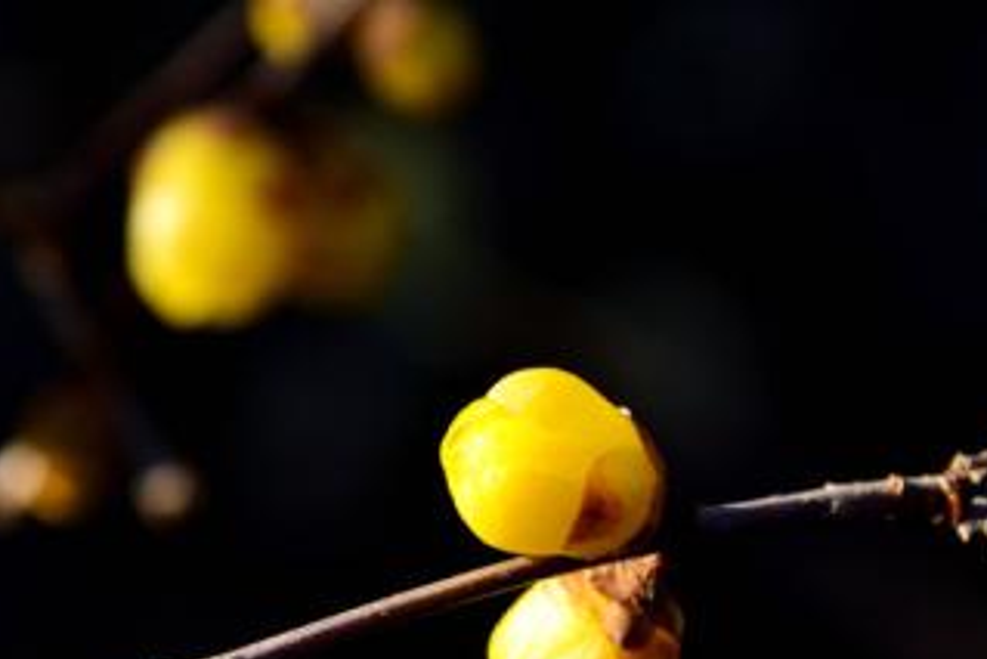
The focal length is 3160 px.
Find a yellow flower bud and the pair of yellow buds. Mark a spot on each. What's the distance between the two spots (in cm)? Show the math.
Yellow flower bud: pixel (215, 221), depth ~ 20.2 cm
Pair of yellow buds: pixel (583, 512), depth ~ 15.4 cm
Difference in the image plane ~ 2.9 cm
Depth difference = 20.2 - 15.4 = 4.8 cm
Total distance = sqrt(difference in the image plane**2 + depth difference**2) = sqrt(2.9**2 + 4.8**2) = 5.6 cm
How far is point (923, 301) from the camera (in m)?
0.279
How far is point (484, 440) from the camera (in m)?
0.155
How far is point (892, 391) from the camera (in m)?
0.276
